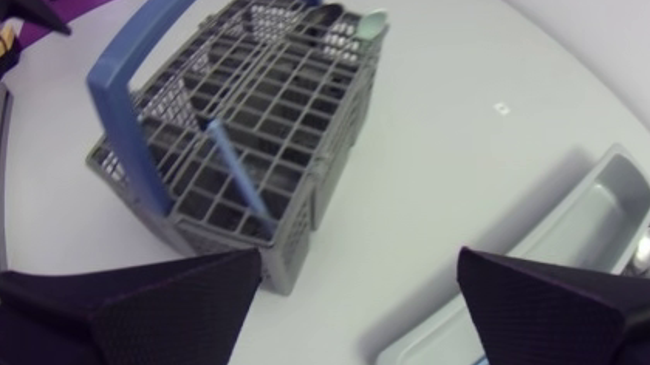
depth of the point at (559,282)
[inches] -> Somewhere near 2.0 in.
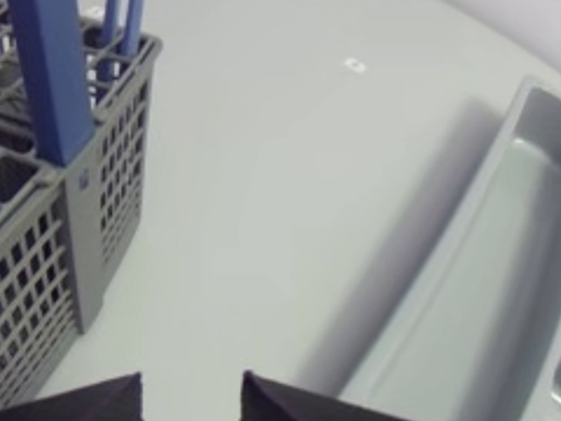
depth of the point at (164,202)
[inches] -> Somewhere near 12.1 in.
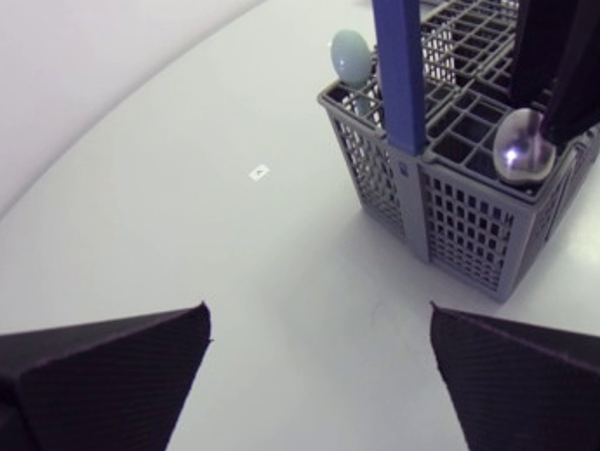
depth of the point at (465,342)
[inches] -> Somewhere near 3.2 in.
